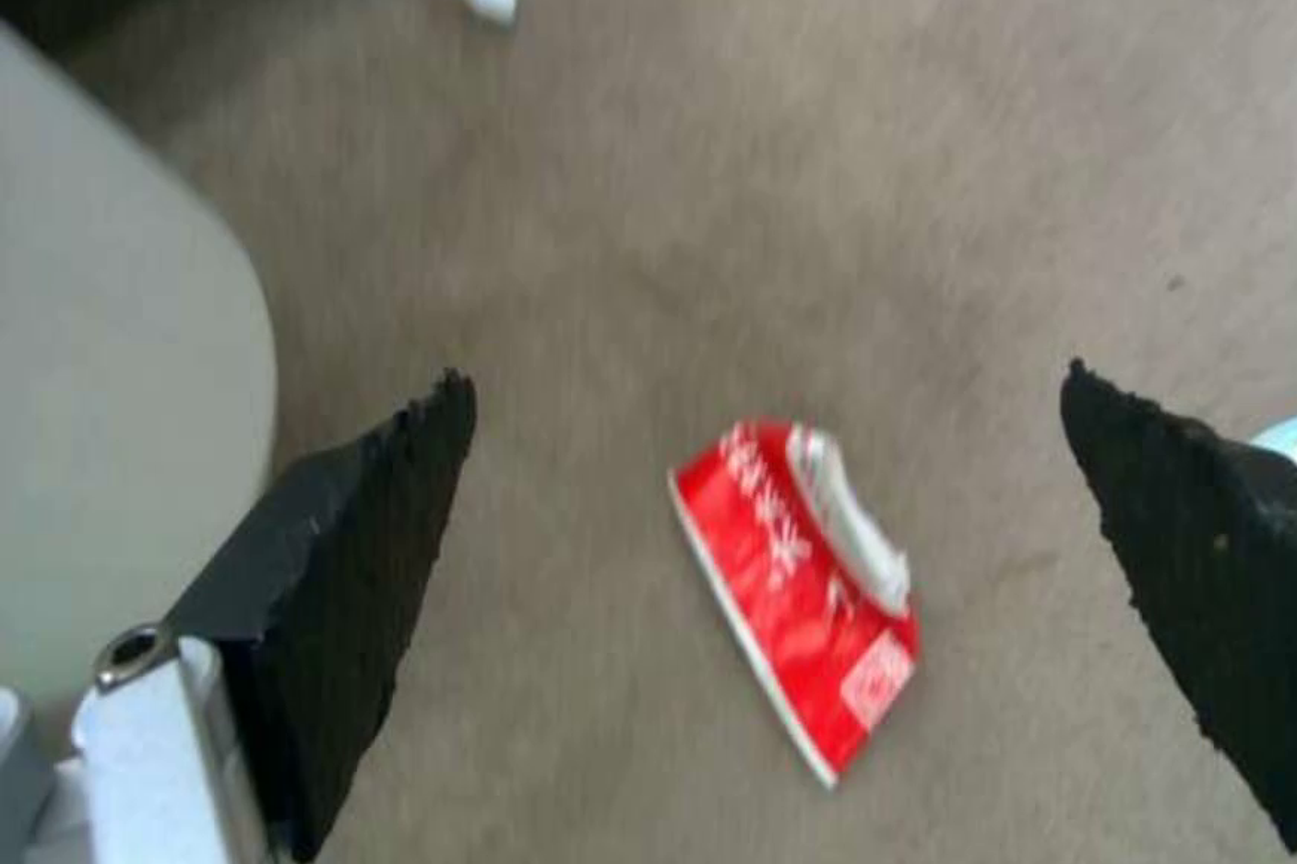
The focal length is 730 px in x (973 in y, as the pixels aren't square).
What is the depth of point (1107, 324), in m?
0.483
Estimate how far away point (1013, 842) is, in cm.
38.3
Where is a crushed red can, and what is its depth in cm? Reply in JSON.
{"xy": [800, 564], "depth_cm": 42.1}
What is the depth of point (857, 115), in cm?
55.1
